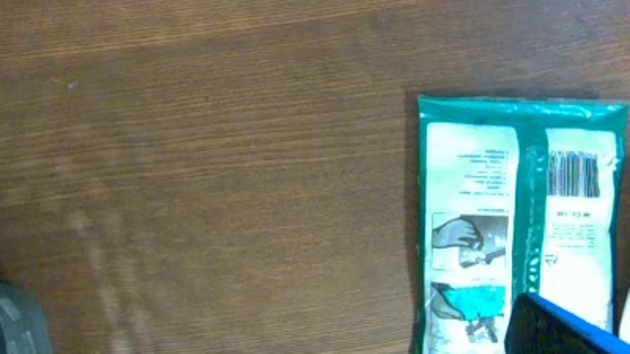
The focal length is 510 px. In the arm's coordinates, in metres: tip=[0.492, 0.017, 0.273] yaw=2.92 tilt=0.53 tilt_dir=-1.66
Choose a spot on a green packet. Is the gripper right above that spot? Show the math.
Green packet: pixel (520, 165)
Spot straight below the gripper: (285, 216)
Offset right in the picture ~ 0.160 m
Offset up in the picture ~ 0.037 m
Picture right, in the arm's axes = (cos(yaw), sin(yaw)) = (cos(2.92), sin(2.92)) = (-0.976, 0.220)
Picture up, in the arm's axes = (-sin(yaw), cos(yaw)) = (-0.220, -0.976)
Move = offset right * picture right + offset up * picture up = 0.160 * (-0.976, 0.220) + 0.037 * (-0.220, -0.976) = (-0.164, -0.001) m
Target = tip + move = (0.492, 0.017) + (-0.164, -0.001) = (0.328, 0.016) m
Length of the move = sqrt((-0.164)**2 + (-0.001)**2) = 0.164 m
Lined up (within 0.02 m)? 0.164 >= 0.02, so no
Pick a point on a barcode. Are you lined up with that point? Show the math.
Barcode: pixel (574, 170)
Spot straight below the gripper: (285, 216)
Offset right in the picture ~ 0.195 m
Offset up in the picture ~ 0.034 m
Picture right, in the arm's axes = (cos(yaw), sin(yaw)) = (cos(2.92), sin(2.92)) = (-0.976, 0.220)
Picture up, in the arm's axes = (-sin(yaw), cos(yaw)) = (-0.220, -0.976)
Move = offset right * picture right + offset up * picture up = 0.195 * (-0.976, 0.220) + 0.034 * (-0.220, -0.976) = (-0.198, 0.010) m
Target = tip + move = (0.492, 0.017) + (-0.198, 0.010) = (0.294, 0.027) m
Length of the move = sqrt((-0.198)**2 + 0.010**2) = 0.198 m
Lined up (within 0.02 m)? 0.198 >= 0.02, so no
